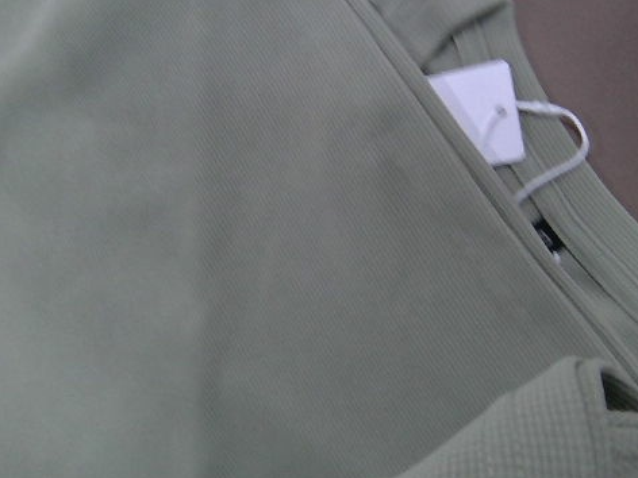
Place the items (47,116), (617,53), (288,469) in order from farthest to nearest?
(47,116) > (288,469) > (617,53)

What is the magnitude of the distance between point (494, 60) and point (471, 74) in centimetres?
1.0

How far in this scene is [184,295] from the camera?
0.290 metres

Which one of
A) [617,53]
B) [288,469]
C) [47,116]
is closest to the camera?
[617,53]

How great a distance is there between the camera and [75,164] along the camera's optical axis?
301 millimetres

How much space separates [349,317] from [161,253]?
0.093 m

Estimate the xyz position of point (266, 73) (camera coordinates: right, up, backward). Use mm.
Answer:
(-23, 73, -275)

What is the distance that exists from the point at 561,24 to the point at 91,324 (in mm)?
247

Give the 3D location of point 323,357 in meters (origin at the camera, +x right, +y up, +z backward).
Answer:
(0.002, -0.052, -0.274)

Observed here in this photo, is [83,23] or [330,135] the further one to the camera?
[83,23]

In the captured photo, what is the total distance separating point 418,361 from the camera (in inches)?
10.33

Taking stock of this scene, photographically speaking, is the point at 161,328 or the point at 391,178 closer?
the point at 391,178

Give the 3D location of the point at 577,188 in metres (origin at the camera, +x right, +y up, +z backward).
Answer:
(0.101, 0.020, -0.243)

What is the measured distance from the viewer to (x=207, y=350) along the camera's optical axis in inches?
11.34

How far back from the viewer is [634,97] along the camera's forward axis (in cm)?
23.8

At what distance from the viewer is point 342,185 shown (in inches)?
10.53

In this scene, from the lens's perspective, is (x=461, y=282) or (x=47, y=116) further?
(x=47, y=116)

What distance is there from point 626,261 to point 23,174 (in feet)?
0.903

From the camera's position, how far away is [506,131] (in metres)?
0.249

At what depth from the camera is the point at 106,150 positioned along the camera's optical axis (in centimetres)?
29.7

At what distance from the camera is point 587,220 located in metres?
0.242

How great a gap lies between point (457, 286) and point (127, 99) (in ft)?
0.569

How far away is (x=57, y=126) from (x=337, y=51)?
14.2 centimetres
